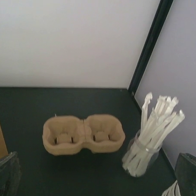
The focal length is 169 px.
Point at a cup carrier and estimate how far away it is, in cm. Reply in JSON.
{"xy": [82, 134], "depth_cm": 44.1}
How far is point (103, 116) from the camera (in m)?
0.500
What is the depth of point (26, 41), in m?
0.565
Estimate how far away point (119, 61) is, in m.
0.686
